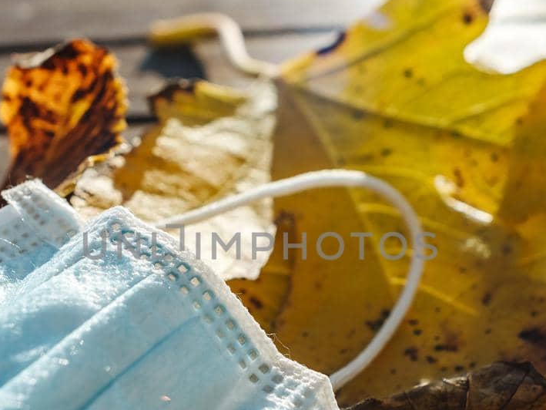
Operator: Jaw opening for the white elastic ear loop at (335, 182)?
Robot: About 1.8 in.
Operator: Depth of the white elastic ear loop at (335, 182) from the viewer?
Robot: About 10.4 in.
